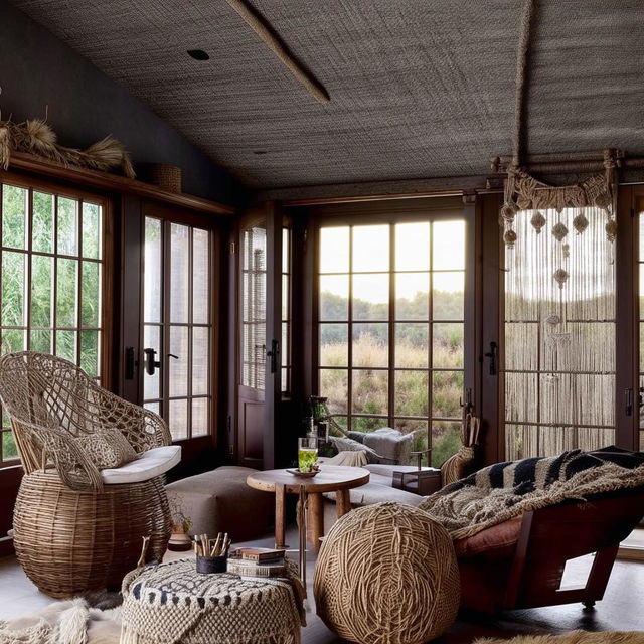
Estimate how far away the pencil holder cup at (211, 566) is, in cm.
285.2
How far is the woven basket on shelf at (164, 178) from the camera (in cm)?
515.2
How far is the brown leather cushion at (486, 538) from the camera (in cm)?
325.4
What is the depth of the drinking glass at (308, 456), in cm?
402.3
